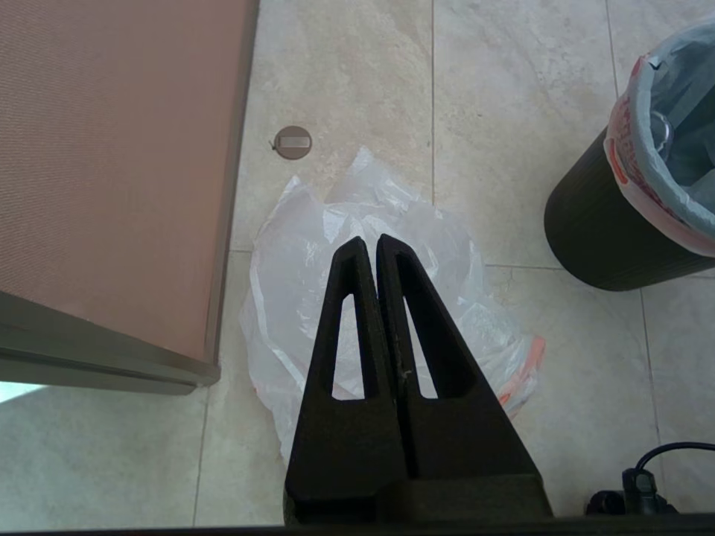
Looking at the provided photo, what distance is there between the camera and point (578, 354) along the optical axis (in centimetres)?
71.4

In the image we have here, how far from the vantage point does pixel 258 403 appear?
25.54 inches

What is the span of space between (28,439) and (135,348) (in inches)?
15.99

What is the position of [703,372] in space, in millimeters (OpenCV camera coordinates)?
(491, 149, 718)

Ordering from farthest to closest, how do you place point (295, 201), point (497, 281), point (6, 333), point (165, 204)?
point (497, 281) → point (295, 201) → point (165, 204) → point (6, 333)

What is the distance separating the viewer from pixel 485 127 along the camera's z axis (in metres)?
0.835

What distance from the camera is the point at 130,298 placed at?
0.362m

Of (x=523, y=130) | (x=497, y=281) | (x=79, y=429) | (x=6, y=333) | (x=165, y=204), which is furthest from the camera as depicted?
(x=523, y=130)

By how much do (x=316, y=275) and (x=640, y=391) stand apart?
1.657 ft

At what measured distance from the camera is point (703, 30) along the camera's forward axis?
0.531 meters

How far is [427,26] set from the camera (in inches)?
35.39

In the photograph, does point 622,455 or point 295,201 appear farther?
point 622,455

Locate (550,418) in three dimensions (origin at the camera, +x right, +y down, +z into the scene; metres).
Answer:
(0.264, 0.208, 0.685)

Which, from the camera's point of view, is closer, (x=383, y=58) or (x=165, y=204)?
(x=165, y=204)

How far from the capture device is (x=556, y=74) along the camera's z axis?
2.914 feet

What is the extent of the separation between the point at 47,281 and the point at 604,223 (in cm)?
59.8

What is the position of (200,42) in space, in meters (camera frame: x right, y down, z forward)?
(-0.170, -0.243, 0.521)

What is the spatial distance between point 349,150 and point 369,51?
0.205 meters

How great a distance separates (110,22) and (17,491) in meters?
0.586

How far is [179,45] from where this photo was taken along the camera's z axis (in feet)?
1.483

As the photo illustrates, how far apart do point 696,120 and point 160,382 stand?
0.708 m

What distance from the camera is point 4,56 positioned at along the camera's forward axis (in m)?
0.210

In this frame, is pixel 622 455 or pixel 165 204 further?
pixel 622 455
